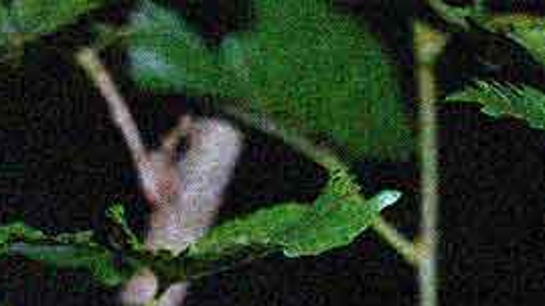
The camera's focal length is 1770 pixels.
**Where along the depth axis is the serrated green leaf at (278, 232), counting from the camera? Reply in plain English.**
From the lens, the serrated green leaf at (278, 232) is about 17.9 inches away.

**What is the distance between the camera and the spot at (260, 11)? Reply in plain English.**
The spot at (260, 11) appears at a camera distance of 22.5 inches.

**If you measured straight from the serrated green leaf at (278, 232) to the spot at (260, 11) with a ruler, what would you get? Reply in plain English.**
The segment joining the serrated green leaf at (278, 232) and the spot at (260, 11) has a length of 5.6 inches.

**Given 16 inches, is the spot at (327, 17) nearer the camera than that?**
No

